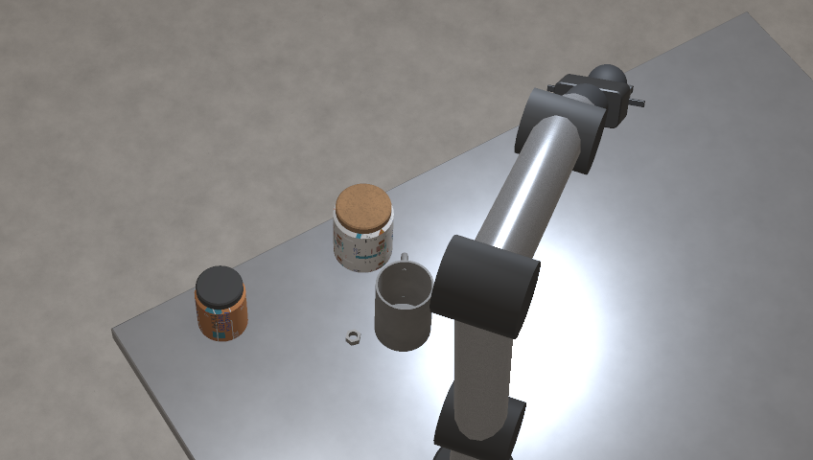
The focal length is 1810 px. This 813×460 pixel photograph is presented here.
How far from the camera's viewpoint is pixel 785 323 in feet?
8.452

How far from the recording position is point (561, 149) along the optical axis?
7.061ft

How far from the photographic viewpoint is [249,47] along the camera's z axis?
144.31 inches

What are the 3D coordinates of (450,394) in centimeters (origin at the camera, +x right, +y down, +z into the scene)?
(5.4, 20.5, 225.5)

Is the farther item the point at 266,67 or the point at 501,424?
the point at 266,67

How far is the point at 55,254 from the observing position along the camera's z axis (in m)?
3.371

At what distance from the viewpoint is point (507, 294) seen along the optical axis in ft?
6.092

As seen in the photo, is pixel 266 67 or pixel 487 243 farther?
pixel 266 67

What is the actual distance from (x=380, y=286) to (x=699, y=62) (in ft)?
2.283

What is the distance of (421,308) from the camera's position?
8.034ft

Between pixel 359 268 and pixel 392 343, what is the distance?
0.438 feet

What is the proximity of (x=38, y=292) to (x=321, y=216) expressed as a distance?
546 millimetres

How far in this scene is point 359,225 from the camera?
2.512 metres

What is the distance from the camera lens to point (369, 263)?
2.577 meters

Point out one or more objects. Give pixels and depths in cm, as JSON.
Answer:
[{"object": "jar", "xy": [363, 228], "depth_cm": 251.1}]

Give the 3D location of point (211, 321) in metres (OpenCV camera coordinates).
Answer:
(-0.268, 0.126, 2.484)

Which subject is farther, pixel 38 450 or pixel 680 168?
pixel 38 450

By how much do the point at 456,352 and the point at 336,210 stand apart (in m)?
0.544
